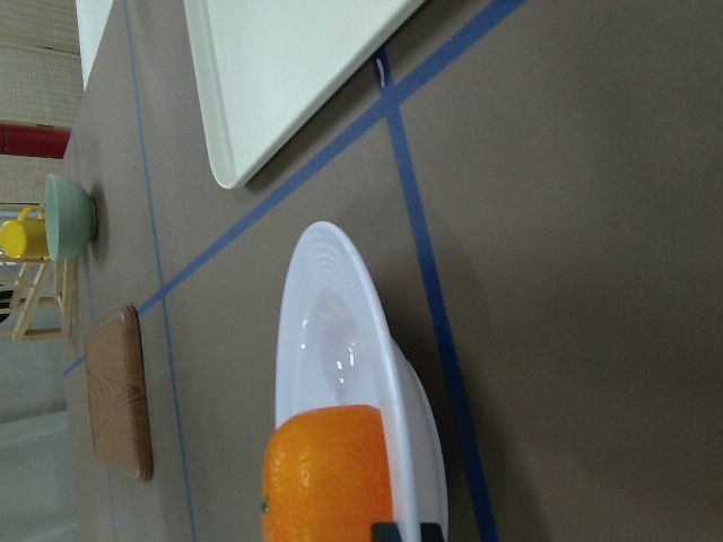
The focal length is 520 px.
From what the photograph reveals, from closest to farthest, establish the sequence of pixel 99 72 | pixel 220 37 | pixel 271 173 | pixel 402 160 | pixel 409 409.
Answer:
pixel 409 409
pixel 402 160
pixel 271 173
pixel 220 37
pixel 99 72

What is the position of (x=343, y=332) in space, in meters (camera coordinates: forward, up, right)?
(0.265, -0.032, -0.010)

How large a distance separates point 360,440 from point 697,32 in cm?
16.2

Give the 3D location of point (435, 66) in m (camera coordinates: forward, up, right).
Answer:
(0.229, 0.089, 0.032)

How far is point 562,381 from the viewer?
0.611ft

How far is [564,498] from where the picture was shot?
0.616 feet

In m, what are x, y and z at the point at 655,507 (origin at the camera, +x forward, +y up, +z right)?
(0.162, -0.074, 0.091)

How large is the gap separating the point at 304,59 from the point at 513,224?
18.0cm

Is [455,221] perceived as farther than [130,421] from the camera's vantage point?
No

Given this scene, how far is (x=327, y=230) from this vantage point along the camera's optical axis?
0.739 feet

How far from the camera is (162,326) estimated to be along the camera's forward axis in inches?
22.38

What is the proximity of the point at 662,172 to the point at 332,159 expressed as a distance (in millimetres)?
178

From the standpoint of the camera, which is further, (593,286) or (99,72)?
(99,72)

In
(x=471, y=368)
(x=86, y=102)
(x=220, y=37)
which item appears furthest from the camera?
(x=86, y=102)

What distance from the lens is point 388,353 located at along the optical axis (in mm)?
157

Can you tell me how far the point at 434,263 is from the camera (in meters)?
0.23

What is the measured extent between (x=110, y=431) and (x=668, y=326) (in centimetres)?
76.2

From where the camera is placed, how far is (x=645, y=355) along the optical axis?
0.535ft

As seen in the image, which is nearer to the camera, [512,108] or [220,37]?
[512,108]

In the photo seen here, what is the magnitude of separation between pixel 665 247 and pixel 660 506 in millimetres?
80

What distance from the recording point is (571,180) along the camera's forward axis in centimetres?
18.0

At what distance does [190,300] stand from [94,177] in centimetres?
43.8

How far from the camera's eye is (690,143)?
0.15 m
